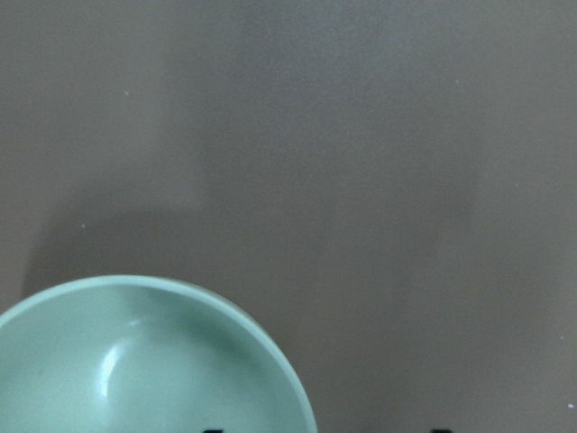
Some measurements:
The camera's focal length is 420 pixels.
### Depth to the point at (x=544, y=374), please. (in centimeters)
about 20.4 centimeters

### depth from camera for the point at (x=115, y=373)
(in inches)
about 7.6 inches

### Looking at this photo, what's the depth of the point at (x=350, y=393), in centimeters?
about 20.2 centimeters

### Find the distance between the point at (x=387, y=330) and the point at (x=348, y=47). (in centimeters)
about 13.5 centimeters

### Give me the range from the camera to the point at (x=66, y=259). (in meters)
about 0.195 meters

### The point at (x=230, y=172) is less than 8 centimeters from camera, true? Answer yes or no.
no

